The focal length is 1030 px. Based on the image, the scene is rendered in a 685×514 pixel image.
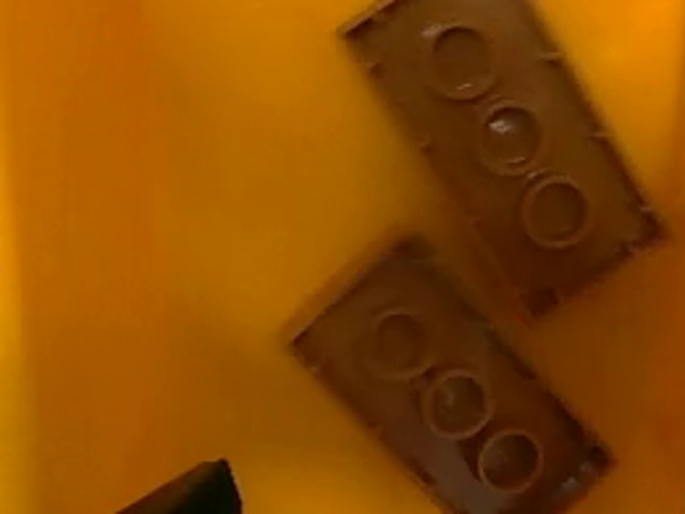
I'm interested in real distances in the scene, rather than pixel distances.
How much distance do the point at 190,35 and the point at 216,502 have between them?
8.4 cm

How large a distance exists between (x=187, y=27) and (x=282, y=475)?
86 mm

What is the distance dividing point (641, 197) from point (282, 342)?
0.073 m

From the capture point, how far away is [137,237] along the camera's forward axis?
17.7 centimetres

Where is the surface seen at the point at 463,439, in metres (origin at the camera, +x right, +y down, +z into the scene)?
(0.024, 0.036, 0.198)

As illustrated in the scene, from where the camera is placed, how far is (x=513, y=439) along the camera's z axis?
0.197m

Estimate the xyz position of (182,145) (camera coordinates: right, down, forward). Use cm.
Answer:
(-2.7, -1.9, 19.0)

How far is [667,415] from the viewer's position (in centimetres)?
19.5

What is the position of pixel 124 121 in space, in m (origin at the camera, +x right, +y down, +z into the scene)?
(-0.034, -0.021, 0.172)

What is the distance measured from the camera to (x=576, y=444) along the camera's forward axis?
0.197m

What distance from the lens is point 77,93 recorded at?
14.8 cm

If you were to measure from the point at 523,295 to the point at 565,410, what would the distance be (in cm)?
2.5

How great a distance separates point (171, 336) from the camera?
7.70 inches

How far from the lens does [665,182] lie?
187 mm

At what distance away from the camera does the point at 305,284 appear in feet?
0.652

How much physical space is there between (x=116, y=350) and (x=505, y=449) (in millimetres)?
77

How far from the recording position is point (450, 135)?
18.6 cm

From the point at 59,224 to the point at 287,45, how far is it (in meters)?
0.065
